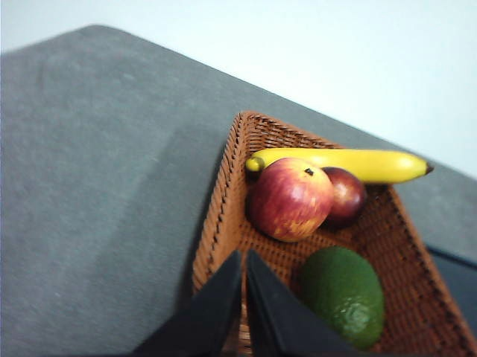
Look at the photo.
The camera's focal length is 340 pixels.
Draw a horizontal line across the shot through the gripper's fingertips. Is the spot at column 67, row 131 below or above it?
above

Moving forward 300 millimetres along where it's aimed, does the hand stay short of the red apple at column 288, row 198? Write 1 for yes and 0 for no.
0

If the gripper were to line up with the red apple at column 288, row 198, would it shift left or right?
right

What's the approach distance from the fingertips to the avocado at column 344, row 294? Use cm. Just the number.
7.5

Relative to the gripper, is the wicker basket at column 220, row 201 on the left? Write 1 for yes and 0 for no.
1

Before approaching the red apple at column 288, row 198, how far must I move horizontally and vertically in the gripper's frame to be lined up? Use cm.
right by 3.6; down by 4.1

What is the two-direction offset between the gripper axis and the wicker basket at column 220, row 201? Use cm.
left by 1.7; down by 2.8

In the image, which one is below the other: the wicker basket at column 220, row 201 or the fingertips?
the fingertips

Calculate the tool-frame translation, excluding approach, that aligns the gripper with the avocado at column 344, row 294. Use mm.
right by 64; down by 77

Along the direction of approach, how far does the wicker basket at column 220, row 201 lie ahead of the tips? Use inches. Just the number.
4.5

